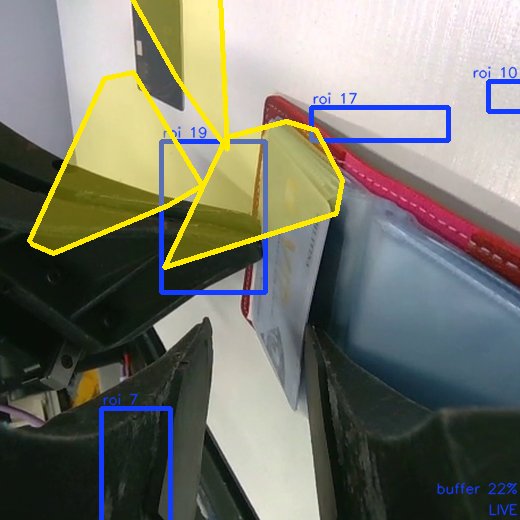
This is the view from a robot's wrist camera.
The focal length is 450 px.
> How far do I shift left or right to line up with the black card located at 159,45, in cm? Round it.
6 cm left, approximately.
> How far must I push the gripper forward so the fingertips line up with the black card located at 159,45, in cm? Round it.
Approx. 18 cm.
